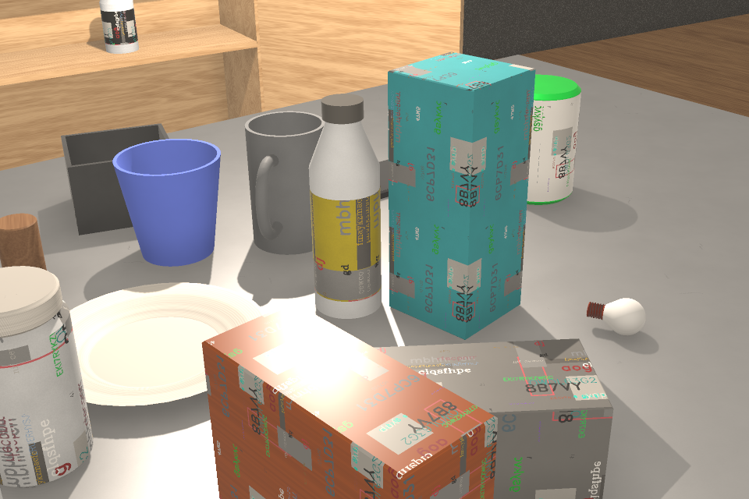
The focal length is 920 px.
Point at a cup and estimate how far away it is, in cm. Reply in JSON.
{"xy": [172, 199], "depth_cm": 74.3}
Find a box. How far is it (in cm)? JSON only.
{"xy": [458, 189], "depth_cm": 62.1}
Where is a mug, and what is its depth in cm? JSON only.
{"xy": [282, 179], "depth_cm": 76.5}
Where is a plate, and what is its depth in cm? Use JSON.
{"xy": [152, 340], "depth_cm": 66.5}
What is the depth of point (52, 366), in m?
0.502
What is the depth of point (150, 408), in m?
0.598
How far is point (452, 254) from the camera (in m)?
0.645
